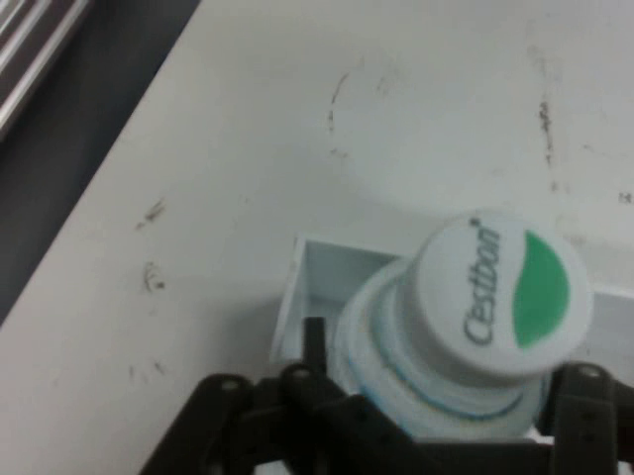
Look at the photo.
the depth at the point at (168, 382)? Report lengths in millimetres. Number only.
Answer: 299
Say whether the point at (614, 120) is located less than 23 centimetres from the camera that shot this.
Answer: No
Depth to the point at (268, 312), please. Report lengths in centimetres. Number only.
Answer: 31
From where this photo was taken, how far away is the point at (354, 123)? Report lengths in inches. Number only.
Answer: 14
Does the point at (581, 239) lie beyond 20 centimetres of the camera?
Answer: Yes
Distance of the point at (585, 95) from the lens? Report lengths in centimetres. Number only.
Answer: 36
